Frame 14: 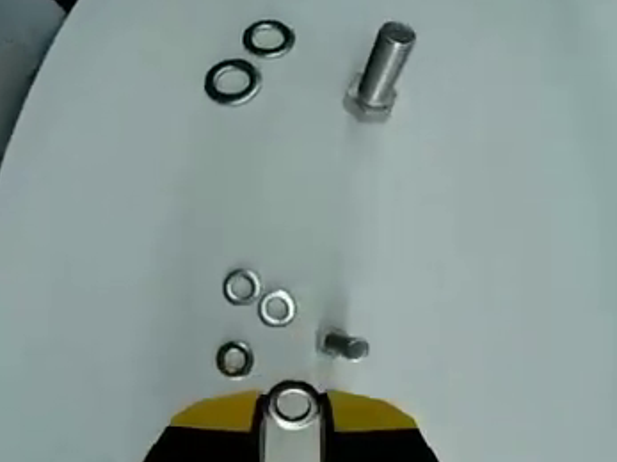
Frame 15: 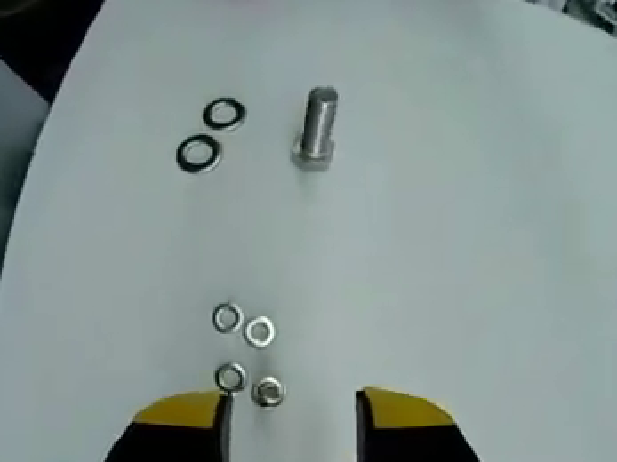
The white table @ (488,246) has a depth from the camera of 26.8 cm.
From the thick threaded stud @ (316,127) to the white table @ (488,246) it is 15.9 cm.
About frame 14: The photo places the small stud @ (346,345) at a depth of 13.8 cm.
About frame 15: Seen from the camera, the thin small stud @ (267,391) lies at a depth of 21.1 cm.
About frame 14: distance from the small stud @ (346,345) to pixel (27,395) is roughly 19.2 cm
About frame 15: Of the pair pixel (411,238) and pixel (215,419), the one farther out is pixel (411,238).
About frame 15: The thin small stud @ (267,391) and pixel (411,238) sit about 14.4 cm from each other.
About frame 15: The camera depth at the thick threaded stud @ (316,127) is 24.5 cm.
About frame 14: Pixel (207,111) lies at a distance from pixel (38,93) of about 14.0 cm.
